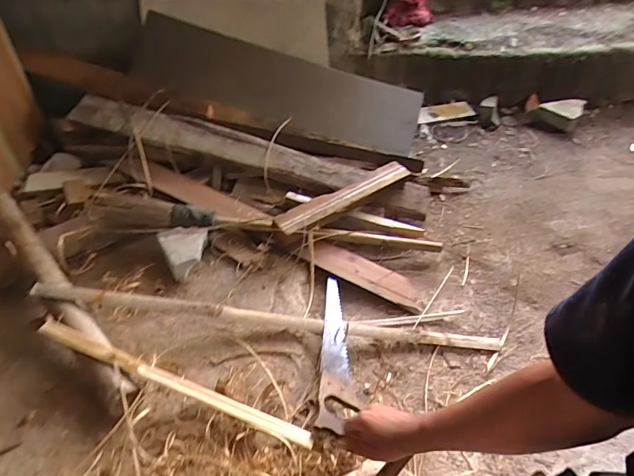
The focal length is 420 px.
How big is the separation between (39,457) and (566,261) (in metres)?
1.25

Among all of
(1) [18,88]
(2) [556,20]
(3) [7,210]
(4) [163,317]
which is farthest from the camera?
(2) [556,20]

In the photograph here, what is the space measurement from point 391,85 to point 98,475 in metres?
1.31

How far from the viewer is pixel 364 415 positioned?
622 mm

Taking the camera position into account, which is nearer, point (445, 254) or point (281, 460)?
point (281, 460)

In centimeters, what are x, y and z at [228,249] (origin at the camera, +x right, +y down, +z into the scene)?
(-22.2, 3.1, 106.7)

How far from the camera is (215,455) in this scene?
2.257 ft

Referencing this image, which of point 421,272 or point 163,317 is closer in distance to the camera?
point 163,317

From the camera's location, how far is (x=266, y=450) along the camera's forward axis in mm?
690

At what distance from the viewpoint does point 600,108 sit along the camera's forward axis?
67.36 inches

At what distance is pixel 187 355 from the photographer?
0.86m

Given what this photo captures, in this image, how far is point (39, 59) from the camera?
1325 mm

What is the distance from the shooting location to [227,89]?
1654 millimetres

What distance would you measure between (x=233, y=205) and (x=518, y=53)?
134.3 cm

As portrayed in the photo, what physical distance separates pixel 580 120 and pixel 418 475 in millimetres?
1506

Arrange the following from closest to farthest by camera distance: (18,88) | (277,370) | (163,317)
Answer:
1. (277,370)
2. (163,317)
3. (18,88)

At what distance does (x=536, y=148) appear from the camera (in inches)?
60.21

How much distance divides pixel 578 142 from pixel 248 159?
1250mm

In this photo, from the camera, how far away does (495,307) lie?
3.280 feet

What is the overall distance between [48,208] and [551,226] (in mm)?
1430

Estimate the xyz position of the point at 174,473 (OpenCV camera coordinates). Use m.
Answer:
(-0.226, 0.374, 0.665)

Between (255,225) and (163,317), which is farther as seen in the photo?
(255,225)

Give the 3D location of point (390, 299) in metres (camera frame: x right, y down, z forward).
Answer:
(0.177, 0.148, 0.994)
